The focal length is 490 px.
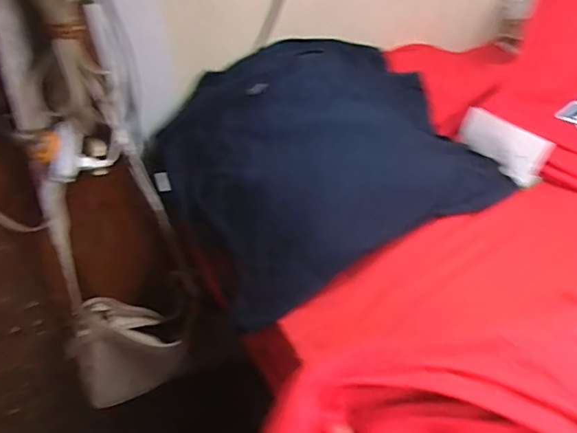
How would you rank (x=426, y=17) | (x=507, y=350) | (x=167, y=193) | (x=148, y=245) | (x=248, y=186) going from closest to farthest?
1. (x=507, y=350)
2. (x=248, y=186)
3. (x=167, y=193)
4. (x=148, y=245)
5. (x=426, y=17)

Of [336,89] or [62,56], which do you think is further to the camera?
[336,89]

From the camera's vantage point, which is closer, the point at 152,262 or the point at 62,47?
the point at 62,47

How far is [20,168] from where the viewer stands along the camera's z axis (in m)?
0.632

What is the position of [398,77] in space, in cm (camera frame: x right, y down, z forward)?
(19.4, -24.4, 84.5)

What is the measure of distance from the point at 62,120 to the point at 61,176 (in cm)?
6.4

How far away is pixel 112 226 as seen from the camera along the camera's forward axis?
0.834 m

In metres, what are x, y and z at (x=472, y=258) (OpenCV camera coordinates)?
(0.262, 0.059, 0.681)

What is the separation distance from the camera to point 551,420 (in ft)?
0.952

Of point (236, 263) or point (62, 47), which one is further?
point (236, 263)

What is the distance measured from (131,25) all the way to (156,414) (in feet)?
2.903

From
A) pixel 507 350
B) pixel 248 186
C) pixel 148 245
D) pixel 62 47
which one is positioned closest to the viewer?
pixel 507 350

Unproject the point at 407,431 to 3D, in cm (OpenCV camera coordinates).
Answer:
(7.6, 13.7, 30.8)

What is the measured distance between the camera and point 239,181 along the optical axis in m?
0.702

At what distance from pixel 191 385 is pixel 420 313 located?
2.364ft

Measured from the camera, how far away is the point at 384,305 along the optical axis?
2.115 ft

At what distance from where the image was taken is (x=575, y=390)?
0.303m

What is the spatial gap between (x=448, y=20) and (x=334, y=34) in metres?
0.306

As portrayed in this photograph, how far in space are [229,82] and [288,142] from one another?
164 millimetres

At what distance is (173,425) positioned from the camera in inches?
47.20

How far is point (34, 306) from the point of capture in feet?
2.664

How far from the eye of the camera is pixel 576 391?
30.3 centimetres

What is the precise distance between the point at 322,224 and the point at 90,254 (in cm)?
43.5
